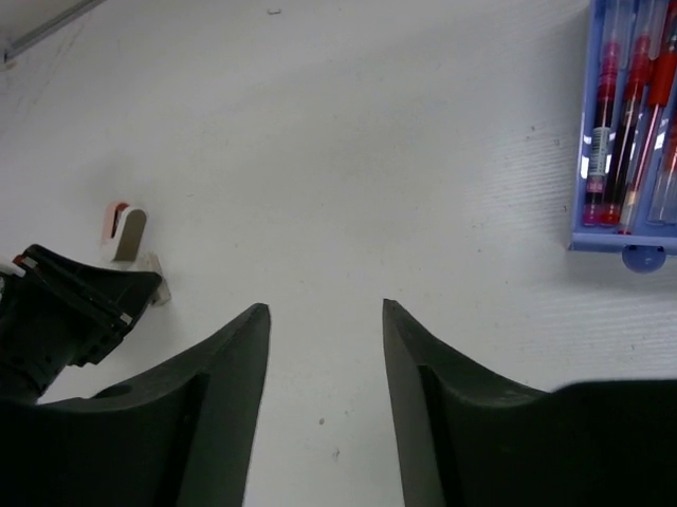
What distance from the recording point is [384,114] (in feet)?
1.088

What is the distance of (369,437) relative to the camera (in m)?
0.320

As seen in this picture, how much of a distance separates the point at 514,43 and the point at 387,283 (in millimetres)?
193

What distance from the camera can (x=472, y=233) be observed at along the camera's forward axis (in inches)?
11.65

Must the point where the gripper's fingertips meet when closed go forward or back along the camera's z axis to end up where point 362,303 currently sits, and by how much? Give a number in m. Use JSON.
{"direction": "forward", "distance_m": 0.181}

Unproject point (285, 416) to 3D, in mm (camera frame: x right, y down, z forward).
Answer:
(-47, 137, 355)

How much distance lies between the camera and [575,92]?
272mm

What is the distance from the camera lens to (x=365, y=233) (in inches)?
13.09

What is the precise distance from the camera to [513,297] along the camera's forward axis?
281mm

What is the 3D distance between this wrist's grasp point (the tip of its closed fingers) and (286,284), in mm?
218

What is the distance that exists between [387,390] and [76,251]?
41.3 cm

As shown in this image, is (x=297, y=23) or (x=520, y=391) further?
(x=297, y=23)

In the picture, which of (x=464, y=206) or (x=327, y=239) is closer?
(x=464, y=206)

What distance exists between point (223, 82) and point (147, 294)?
0.720 feet

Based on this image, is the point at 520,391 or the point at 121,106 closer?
the point at 520,391

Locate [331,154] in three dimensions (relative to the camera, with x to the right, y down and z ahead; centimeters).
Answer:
(-0.8, -8.5, 35.1)

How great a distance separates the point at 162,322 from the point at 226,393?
1.230 feet

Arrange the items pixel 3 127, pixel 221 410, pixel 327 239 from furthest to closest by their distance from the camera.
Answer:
pixel 3 127
pixel 327 239
pixel 221 410

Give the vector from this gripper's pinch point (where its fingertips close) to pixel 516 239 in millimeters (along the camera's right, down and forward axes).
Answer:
(125, -31, 134)

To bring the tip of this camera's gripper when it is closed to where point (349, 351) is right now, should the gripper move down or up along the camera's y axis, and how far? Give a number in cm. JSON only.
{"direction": "down", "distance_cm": 5.6}

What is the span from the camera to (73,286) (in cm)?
32.9

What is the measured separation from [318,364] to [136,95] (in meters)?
0.368

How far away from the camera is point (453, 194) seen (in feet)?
0.996

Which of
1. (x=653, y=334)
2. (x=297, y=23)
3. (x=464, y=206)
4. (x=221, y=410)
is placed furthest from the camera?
(x=297, y=23)

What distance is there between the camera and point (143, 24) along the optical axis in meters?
0.474

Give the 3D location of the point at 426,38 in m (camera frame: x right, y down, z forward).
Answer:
(0.066, -0.168, 0.320)

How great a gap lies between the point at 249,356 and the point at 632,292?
0.808ft
